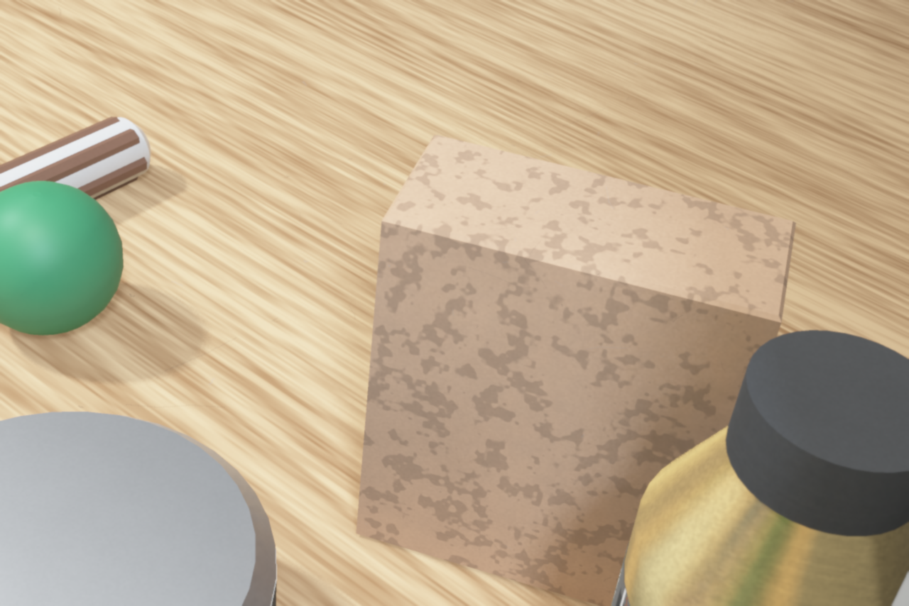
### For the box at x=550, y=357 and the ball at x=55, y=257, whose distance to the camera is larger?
ball

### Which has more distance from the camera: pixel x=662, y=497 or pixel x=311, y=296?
pixel x=311, y=296

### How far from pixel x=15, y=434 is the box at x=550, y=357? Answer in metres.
0.111

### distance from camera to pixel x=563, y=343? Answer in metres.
0.249

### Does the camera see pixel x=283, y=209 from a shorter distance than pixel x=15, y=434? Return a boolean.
False

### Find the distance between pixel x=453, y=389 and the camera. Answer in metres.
0.264

